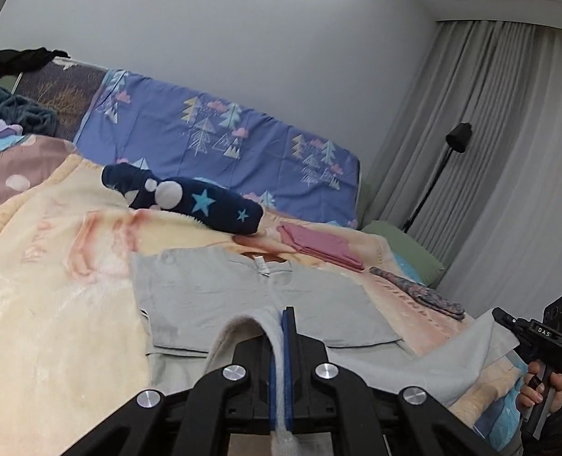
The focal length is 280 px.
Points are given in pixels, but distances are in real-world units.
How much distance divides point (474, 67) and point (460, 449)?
2.010 metres

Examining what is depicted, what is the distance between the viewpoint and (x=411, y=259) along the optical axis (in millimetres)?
1256

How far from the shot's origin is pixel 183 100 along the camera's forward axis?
114.1cm

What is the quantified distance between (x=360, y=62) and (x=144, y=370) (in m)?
1.906

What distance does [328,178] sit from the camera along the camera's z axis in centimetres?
151.6

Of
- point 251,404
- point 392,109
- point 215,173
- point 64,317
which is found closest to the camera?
point 251,404

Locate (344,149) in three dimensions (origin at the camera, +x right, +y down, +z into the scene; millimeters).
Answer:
(375, -464, 1597)

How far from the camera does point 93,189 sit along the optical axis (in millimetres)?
561

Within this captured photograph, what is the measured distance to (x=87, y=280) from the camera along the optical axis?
0.933 ft

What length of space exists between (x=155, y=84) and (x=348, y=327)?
1.247m

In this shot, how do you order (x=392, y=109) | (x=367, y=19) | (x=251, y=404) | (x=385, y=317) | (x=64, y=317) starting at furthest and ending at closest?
(x=392, y=109) > (x=367, y=19) > (x=385, y=317) > (x=64, y=317) > (x=251, y=404)

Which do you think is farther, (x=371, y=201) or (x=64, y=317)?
(x=371, y=201)

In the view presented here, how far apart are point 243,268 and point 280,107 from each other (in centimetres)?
123.2

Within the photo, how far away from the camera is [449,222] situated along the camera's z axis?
132.3 centimetres

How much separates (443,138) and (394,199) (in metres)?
0.521

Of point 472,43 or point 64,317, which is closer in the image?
point 64,317

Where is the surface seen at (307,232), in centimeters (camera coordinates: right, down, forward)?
(8.1, 1.3, 87.4)

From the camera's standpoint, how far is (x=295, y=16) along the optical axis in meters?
1.272

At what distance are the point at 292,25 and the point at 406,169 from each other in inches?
44.26

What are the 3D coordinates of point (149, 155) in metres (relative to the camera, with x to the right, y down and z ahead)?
(-0.548, -0.309, 1.069)

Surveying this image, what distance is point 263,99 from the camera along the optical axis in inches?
55.53

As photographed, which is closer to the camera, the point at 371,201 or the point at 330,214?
the point at 330,214

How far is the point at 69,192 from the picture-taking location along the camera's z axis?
1.598 ft
